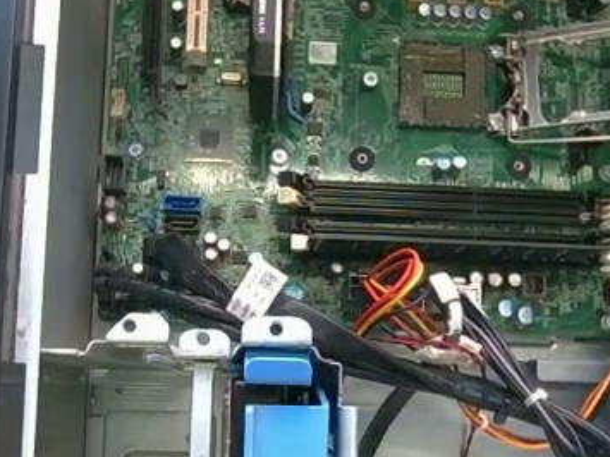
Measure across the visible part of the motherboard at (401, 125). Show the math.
Actual size ≈ 22.3 cm
Opposite edges: (105, 125), (588, 125)
Size in the image = 588 - 105 = 483 px
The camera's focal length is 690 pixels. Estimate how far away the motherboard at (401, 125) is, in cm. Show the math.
Depth = focal length × actual size / size in the image = 690 × 22.3 / 483 = 31.9 cm
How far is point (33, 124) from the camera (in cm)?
16.1
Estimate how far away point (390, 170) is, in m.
0.320
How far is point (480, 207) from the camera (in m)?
0.310
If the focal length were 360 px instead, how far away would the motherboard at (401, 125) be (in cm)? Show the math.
Depth = focal length × actual size / size in the image = 360 × 22.3 / 483 = 16.6 cm
